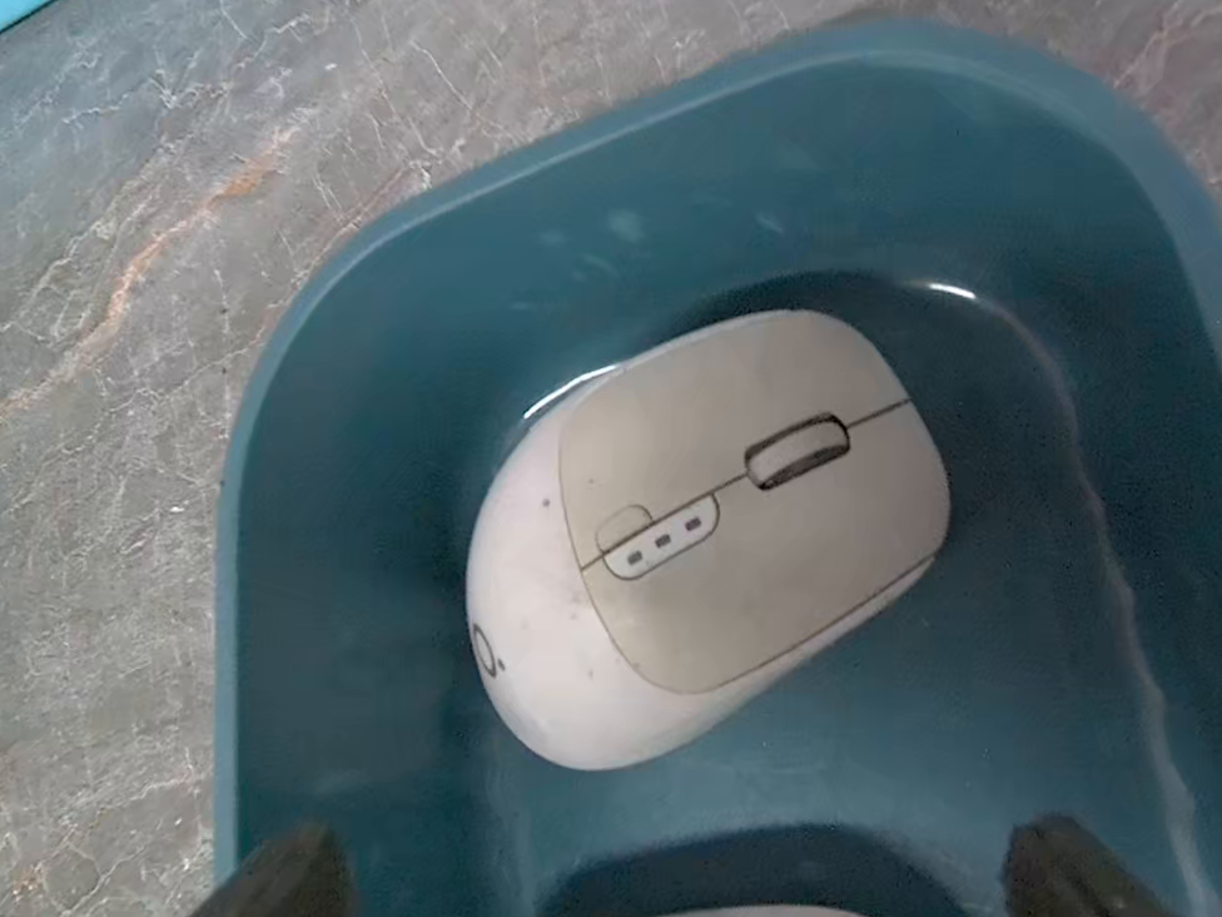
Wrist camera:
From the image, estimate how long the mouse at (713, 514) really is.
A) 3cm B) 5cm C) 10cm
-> C
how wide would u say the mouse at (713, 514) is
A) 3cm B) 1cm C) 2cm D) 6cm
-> D
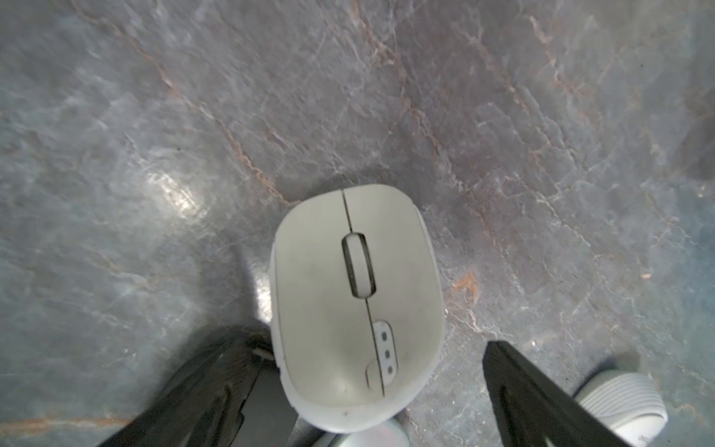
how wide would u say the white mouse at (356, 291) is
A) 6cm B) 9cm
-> A
